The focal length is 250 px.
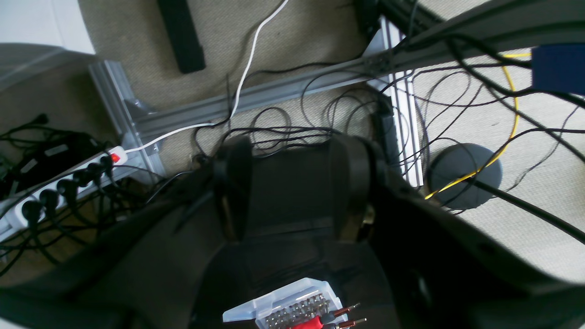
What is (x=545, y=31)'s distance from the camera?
0.230 meters

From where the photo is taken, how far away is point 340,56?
28.42 inches

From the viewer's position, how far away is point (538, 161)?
81.8 cm

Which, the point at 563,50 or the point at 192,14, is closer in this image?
the point at 563,50

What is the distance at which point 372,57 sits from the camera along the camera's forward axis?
2.248 ft

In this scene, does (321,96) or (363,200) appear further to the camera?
(321,96)

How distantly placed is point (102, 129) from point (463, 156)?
3.733ft

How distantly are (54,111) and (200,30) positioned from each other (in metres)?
0.516

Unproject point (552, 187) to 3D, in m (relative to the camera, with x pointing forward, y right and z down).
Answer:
(0.847, 0.887, 0.071)

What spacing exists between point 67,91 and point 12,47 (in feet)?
0.788

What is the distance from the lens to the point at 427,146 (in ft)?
2.628

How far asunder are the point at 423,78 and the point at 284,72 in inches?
16.74

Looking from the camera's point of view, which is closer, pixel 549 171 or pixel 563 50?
pixel 563 50

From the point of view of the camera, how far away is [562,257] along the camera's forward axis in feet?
2.935

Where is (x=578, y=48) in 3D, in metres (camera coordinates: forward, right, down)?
(0.192, 0.224, -0.094)

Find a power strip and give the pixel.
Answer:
[82,167]

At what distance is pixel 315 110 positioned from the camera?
2.549 ft

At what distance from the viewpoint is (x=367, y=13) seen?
0.653 metres
